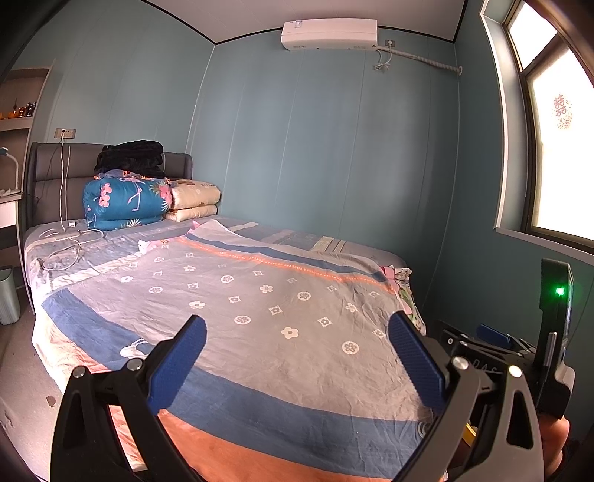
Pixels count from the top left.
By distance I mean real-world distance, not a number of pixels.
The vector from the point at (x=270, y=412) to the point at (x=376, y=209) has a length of 1682 mm.
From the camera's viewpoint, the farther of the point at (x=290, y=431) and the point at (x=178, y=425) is the point at (x=290, y=431).
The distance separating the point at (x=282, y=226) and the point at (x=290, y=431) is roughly 1837 mm.
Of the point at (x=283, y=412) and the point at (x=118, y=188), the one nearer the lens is the point at (x=283, y=412).
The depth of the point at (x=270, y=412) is 318 mm.
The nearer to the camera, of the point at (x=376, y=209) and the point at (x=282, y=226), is the point at (x=376, y=209).
